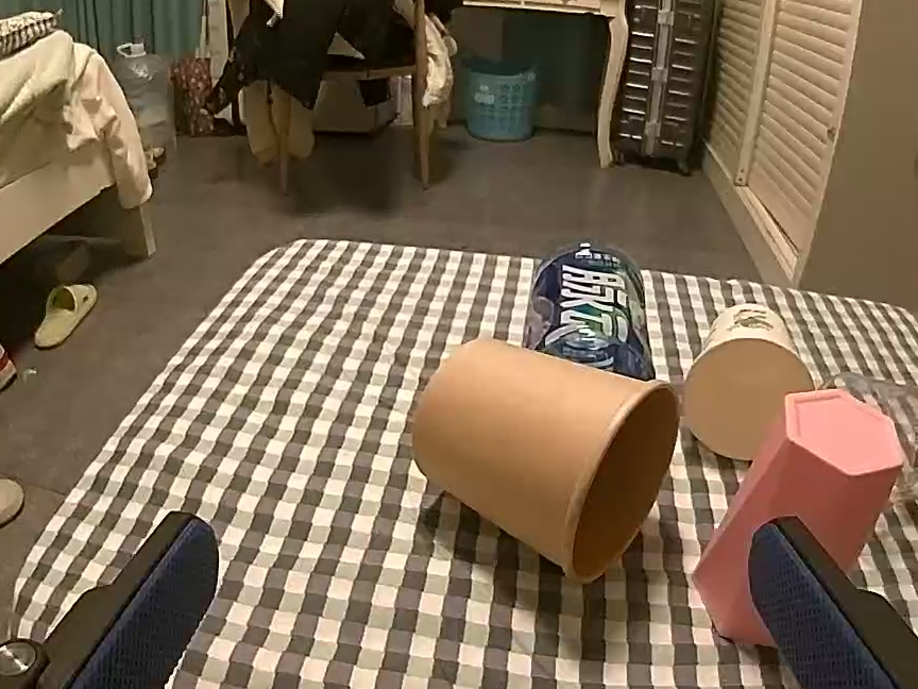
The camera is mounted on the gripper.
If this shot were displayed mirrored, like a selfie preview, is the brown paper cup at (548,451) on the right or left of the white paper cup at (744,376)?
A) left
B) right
B) right
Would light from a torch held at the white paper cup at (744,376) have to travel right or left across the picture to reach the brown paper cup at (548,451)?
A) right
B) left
B) left
